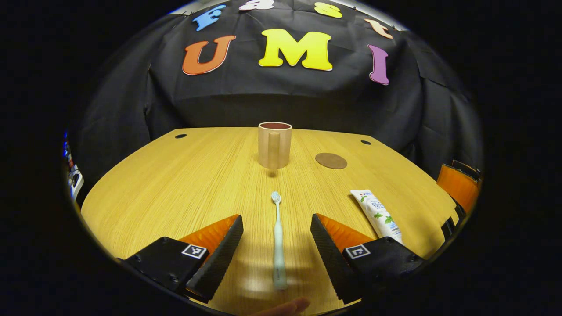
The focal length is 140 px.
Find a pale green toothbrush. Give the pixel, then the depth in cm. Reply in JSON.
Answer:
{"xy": [277, 237], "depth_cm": 15.9}

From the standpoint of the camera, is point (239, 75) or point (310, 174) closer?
point (310, 174)

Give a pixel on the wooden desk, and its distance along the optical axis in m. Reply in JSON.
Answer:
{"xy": [175, 184], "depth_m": 0.231}

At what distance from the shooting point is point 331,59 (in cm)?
46.3

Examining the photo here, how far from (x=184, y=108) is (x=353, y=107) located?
2.880 ft

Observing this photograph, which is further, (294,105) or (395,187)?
(294,105)

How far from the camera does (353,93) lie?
1.801 ft

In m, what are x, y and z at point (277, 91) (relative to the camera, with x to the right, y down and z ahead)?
(-0.011, -0.361, 0.570)

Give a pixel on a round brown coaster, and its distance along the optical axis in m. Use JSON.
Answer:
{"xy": [331, 160], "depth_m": 0.374}

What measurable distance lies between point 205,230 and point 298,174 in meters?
0.234

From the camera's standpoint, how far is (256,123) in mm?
651

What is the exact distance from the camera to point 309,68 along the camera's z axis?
19.84 inches

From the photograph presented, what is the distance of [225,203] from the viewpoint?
21.2cm

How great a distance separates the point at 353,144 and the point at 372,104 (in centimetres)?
32.3

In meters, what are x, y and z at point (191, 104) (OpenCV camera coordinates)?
(-0.452, -0.329, 0.563)

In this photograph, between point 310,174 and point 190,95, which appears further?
point 190,95

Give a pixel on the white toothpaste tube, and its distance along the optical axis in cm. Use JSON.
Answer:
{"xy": [377, 215], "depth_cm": 16.3}

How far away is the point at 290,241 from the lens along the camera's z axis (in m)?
0.160

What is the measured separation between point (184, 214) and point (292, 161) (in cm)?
28.1

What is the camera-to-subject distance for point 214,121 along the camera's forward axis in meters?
0.633

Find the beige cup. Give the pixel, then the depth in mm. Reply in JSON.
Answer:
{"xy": [274, 145], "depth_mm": 264}

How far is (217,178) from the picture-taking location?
0.891 feet
